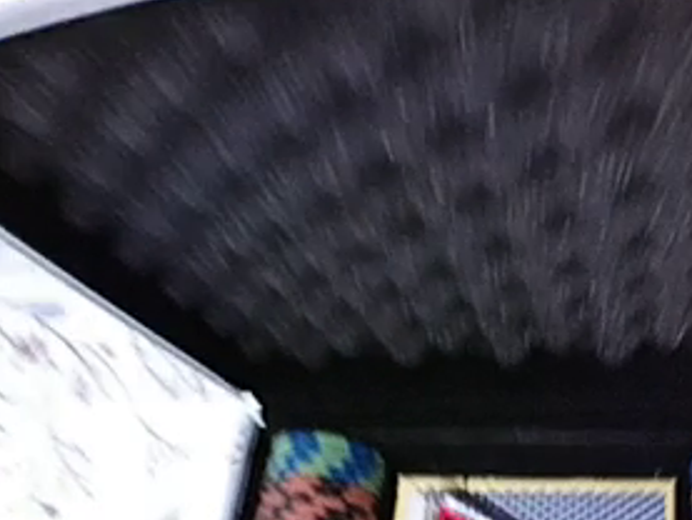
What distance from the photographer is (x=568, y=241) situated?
189mm

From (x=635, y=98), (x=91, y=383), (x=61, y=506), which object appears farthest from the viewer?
(x=91, y=383)

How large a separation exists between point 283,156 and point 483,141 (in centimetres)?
4.0

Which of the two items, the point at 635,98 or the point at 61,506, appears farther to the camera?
the point at 61,506

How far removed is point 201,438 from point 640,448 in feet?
0.581

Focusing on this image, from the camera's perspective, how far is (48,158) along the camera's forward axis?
17.0 cm

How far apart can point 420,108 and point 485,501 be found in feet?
0.511

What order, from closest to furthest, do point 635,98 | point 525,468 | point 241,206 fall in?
point 635,98, point 241,206, point 525,468

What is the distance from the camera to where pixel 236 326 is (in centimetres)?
26.1

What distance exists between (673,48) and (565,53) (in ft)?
0.055

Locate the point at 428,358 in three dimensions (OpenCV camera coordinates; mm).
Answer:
(27, 32, 275)

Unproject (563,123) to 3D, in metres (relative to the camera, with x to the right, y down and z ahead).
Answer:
(0.038, -0.024, 0.146)

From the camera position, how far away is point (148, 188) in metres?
0.182

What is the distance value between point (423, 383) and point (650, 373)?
2.89 inches

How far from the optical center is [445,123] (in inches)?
5.93

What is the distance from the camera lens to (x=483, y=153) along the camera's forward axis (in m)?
0.159

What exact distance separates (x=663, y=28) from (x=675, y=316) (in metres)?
0.119

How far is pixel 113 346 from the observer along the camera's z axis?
38.5 cm

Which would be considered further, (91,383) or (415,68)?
(91,383)

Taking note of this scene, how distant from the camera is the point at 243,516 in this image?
0.273 metres

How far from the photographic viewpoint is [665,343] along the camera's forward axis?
232 mm

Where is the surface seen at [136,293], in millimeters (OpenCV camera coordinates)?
(-57, 9, 226)
